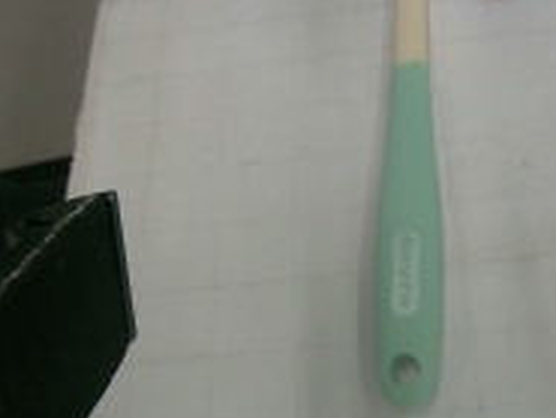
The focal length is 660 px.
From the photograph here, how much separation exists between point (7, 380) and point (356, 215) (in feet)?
0.45

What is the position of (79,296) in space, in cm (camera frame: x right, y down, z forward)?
(-2.2, 1.0, 7.9)

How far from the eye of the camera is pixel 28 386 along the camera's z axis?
71mm

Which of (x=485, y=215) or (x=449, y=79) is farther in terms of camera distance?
(x=449, y=79)

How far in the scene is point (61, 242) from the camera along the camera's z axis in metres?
0.08

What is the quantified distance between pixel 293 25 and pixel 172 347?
117mm

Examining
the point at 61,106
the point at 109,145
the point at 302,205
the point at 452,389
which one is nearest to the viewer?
the point at 452,389

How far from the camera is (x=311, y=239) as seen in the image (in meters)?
0.19

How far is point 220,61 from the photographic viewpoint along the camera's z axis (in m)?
0.23

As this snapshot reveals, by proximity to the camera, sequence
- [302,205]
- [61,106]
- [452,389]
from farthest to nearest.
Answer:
[61,106] > [302,205] > [452,389]

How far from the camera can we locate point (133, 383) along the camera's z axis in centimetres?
18.8

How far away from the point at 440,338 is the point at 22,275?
12.6cm

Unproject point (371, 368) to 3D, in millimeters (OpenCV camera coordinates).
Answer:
(25, 43, 174)

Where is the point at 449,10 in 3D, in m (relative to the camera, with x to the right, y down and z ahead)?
(0.060, -0.069, 0.219)

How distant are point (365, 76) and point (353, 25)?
2.3cm

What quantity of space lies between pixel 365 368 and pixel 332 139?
0.239 ft

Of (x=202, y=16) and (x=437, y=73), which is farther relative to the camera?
(x=202, y=16)

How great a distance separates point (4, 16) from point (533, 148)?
3.937ft

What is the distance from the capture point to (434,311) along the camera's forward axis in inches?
6.87

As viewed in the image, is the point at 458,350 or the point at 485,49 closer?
the point at 458,350

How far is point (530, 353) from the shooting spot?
165mm

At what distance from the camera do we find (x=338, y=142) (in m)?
0.21

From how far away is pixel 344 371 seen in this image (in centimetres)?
17.5
